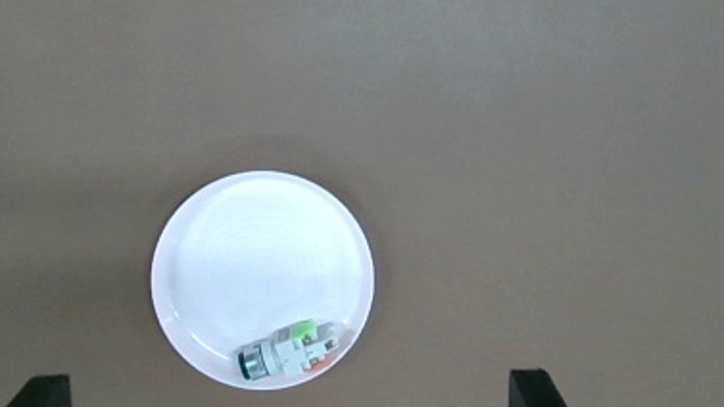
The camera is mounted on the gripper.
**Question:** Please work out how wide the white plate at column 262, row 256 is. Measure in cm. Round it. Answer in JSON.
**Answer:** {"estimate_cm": 18}

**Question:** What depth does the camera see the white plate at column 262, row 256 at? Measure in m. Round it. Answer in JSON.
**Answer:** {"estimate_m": 0.63}

